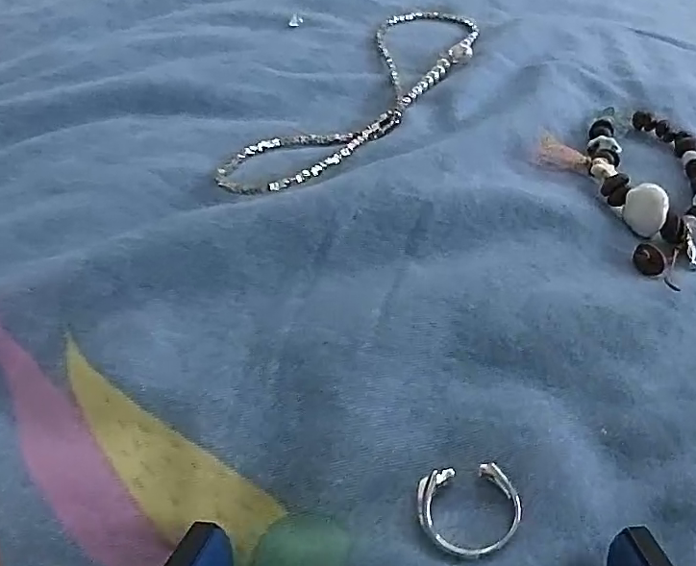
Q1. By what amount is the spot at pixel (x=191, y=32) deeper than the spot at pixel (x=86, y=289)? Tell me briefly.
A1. by 3.9 in

